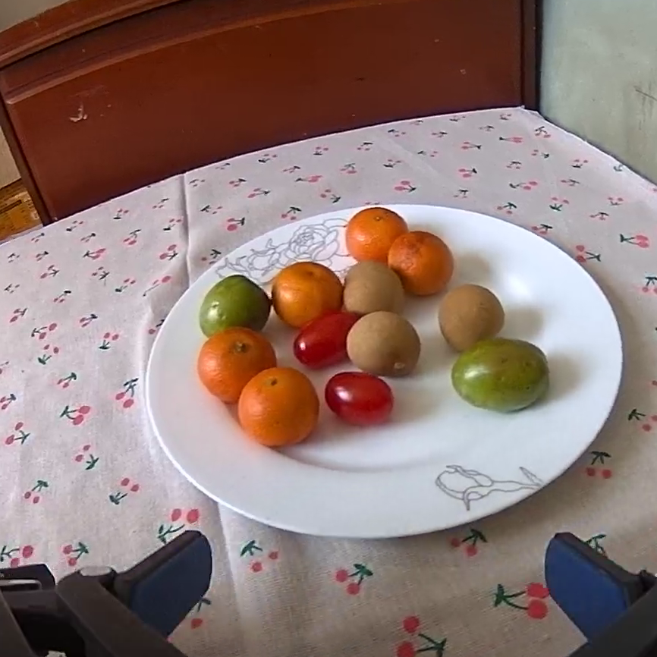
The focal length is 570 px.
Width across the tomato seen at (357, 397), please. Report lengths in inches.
approx. 1.0 in
